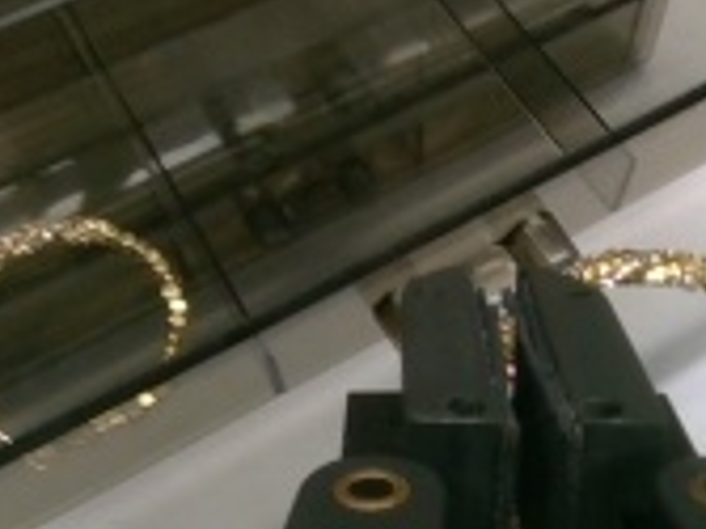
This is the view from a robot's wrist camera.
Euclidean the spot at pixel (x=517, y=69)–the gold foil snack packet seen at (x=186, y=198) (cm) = not in the image
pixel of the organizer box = (x=200, y=103)
